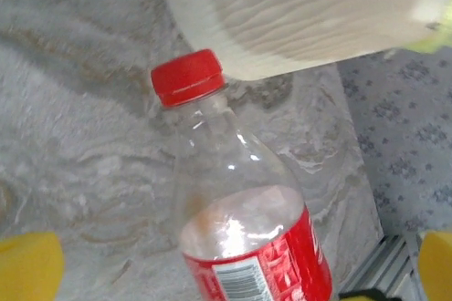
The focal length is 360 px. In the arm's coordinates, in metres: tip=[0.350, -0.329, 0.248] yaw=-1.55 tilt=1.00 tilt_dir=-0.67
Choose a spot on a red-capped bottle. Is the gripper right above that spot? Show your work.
Red-capped bottle: at (251, 249)
Where the gripper would land: (11, 226)
Error right in the image ≈ 0.043 m
Error up in the image ≈ -0.004 m
Image right, in the arm's axes = (cos(yaw), sin(yaw)) = (cos(-1.55), sin(-1.55)) = (0.021, -1.000)
Image up, in the arm's axes = (-sin(yaw), cos(yaw)) = (1.000, 0.021)
Move = error right × image right + error up × image up = 0.043 × (0.021, -1.000) + (-0.004) × (1.000, 0.021) = (-0.003, -0.043) m
Goal = tip + move = (0.350, -0.329) + (-0.003, -0.043) = (0.347, -0.372) m
Distance to move = √((-0.003)² + (-0.043)²) = 0.043 m
Lined up (within 0.02 m)? 0.043 ≥ 0.02, so no
